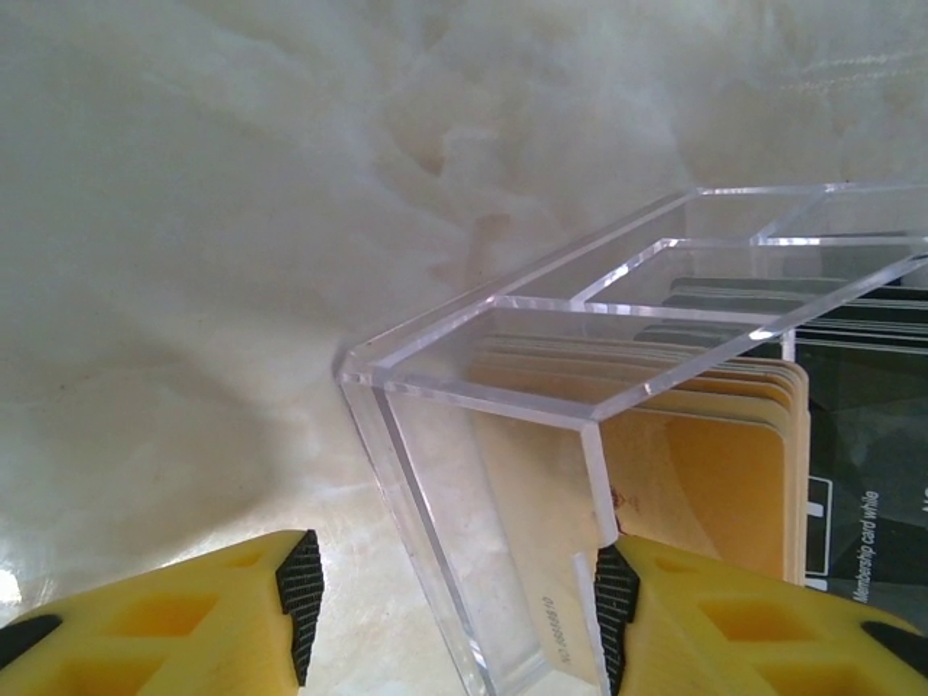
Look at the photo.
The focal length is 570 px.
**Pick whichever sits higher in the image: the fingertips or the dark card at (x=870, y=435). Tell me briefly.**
The dark card at (x=870, y=435) is higher in the image.

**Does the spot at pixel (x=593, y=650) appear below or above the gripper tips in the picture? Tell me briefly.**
In the picture, the spot at pixel (x=593, y=650) is below the gripper tips.

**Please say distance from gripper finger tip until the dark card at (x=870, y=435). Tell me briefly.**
The dark card at (x=870, y=435) is located 7.0 centimetres from the end effector's fingertips.

